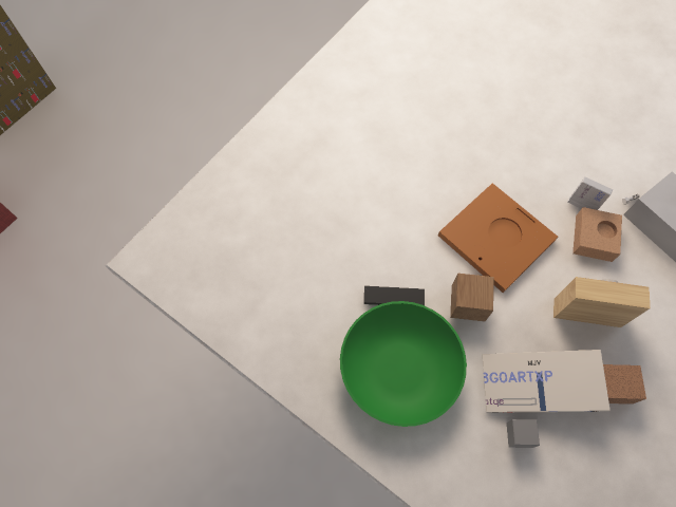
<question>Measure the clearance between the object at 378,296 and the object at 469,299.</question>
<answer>3.5 cm</answer>
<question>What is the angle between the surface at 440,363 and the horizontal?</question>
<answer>30 degrees</answer>
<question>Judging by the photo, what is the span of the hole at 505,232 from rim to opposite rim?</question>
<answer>4.7 cm</answer>
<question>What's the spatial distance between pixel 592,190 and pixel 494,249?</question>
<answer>15.5 cm</answer>
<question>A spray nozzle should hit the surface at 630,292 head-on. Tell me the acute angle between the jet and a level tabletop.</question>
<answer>90 degrees</answer>
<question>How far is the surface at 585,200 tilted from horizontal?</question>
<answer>90 degrees</answer>
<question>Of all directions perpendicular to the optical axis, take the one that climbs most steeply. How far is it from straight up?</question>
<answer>66 degrees</answer>
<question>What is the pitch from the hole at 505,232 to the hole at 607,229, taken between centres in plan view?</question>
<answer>13.6 cm</answer>
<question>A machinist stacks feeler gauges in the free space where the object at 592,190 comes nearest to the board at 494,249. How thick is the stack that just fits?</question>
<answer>6.1 cm</answer>
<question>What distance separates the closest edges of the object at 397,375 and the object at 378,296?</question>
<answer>1.9 cm</answer>
